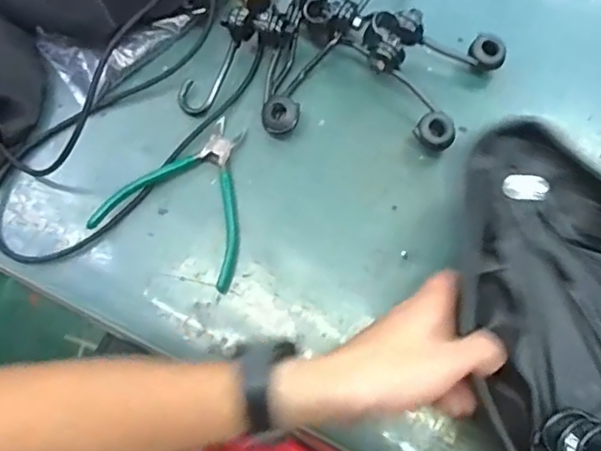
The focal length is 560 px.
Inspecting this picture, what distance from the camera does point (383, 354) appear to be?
1.103 ft

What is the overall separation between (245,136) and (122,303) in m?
0.179

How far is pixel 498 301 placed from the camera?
389 millimetres

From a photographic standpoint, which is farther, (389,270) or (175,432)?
(389,270)

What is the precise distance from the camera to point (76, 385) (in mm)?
341

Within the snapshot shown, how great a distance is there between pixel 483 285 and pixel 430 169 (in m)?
0.138

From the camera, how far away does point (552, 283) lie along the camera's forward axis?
38.4 cm

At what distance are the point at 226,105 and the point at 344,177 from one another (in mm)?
133

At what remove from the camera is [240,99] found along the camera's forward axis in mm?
532

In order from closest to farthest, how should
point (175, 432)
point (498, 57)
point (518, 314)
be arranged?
point (175, 432) < point (518, 314) < point (498, 57)

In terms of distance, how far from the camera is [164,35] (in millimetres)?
547

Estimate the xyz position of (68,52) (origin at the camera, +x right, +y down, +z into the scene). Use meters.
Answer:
(-0.221, -0.168, 0.545)

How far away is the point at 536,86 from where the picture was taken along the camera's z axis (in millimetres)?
517

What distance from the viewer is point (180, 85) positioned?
0.536m

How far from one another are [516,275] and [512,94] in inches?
8.29

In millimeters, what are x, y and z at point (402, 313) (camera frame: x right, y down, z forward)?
(66, 55, 356)

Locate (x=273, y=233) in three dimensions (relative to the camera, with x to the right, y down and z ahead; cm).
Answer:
(-2.1, 0.5, 49.5)

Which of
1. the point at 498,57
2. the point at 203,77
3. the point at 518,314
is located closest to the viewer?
the point at 518,314

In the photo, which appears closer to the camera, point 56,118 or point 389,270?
point 389,270

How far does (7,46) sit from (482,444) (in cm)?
56.0

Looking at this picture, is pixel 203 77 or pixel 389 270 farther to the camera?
pixel 203 77

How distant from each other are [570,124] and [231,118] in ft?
1.039

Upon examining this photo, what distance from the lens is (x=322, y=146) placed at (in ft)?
1.687
